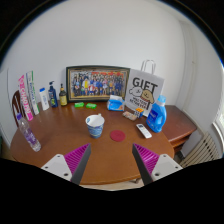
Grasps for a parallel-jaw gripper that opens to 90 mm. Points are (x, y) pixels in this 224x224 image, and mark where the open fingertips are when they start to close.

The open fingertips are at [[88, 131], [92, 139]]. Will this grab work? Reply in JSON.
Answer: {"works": false, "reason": "finger_hits_object"}

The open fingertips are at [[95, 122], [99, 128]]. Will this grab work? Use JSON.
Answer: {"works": false, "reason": "finger_hits_object"}

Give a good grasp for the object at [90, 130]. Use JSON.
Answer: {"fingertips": [[86, 128], [104, 129]]}

